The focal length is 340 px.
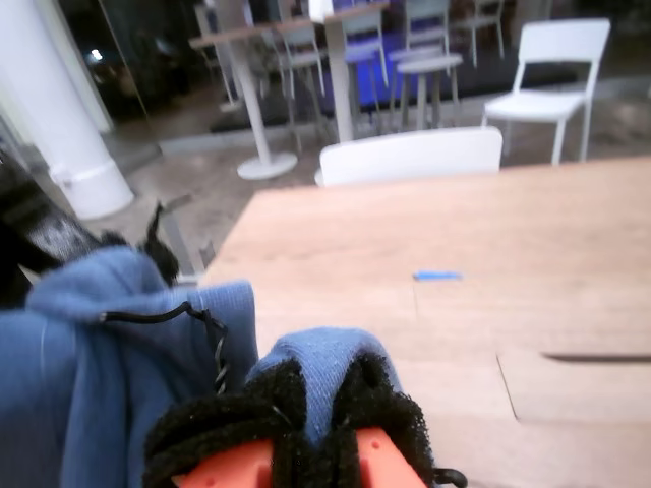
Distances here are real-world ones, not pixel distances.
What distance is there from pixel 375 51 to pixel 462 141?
2.541m

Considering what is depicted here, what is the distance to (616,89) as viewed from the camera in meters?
2.992

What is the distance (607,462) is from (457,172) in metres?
0.745

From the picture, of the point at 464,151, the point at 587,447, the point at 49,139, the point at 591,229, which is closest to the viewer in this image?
the point at 587,447

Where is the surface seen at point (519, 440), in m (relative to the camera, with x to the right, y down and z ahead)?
(0.231, 0.206, 0.357)

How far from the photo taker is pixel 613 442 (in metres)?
0.334

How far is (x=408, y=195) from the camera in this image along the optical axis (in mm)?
867

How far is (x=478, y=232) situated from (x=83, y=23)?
4.145 metres

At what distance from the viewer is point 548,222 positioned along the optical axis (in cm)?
66.8

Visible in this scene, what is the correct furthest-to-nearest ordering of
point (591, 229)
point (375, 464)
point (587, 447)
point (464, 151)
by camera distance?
1. point (464, 151)
2. point (591, 229)
3. point (587, 447)
4. point (375, 464)

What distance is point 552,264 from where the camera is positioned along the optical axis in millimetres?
568

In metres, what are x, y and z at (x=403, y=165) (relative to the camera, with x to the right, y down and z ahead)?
(0.299, -0.218, 0.969)

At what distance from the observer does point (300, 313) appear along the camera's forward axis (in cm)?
57.9

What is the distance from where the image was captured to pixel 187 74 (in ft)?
12.347

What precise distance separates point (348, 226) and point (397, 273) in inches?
8.21

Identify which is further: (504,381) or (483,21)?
(483,21)

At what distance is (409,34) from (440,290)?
307.4cm

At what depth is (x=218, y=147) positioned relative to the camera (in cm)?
416.3

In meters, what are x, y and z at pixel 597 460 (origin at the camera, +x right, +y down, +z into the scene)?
(0.293, 0.211, 0.325)

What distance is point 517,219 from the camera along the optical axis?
0.695 meters

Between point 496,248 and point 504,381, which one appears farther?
point 496,248

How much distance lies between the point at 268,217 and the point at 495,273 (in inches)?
21.41

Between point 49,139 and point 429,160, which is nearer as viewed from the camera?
point 429,160
